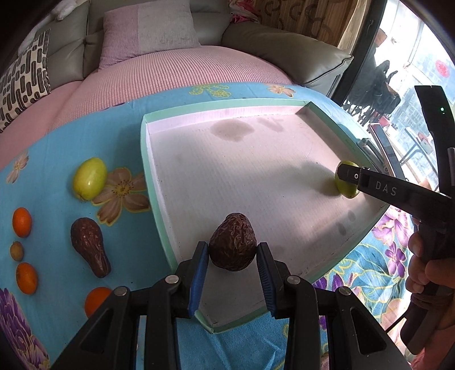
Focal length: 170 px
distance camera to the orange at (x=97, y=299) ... 8.1cm.
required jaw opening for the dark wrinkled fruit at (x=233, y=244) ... 3.4cm.
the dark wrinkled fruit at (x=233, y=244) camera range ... 11.5cm.
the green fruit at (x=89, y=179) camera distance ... 13.0cm.
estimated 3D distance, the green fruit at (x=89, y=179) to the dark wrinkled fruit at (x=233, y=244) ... 15.1cm.
